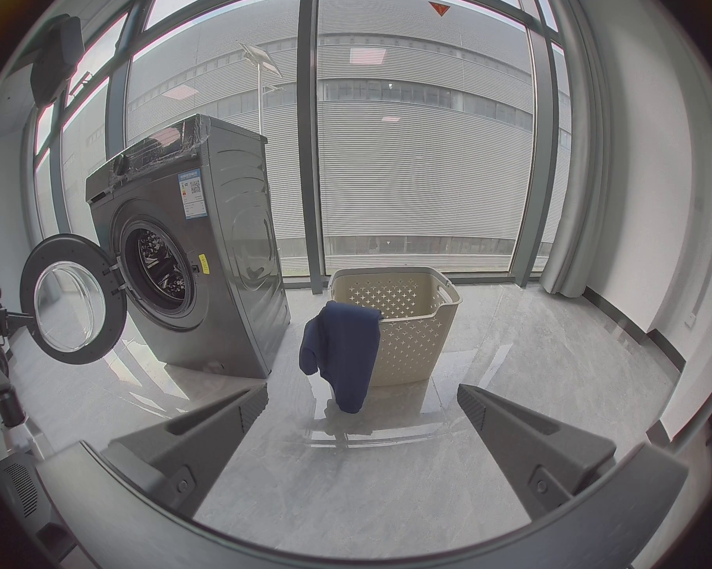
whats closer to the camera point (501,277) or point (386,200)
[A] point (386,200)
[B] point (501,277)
A

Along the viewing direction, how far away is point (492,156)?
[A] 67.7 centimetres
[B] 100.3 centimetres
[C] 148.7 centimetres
B

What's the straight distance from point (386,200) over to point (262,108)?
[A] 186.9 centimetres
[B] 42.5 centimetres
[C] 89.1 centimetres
C

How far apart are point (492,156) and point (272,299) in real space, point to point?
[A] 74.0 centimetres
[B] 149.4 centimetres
B

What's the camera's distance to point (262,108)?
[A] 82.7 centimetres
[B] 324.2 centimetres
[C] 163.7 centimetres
A

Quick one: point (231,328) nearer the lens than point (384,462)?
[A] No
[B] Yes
A

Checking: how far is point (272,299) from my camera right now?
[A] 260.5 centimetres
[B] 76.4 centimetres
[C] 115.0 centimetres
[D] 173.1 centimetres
B

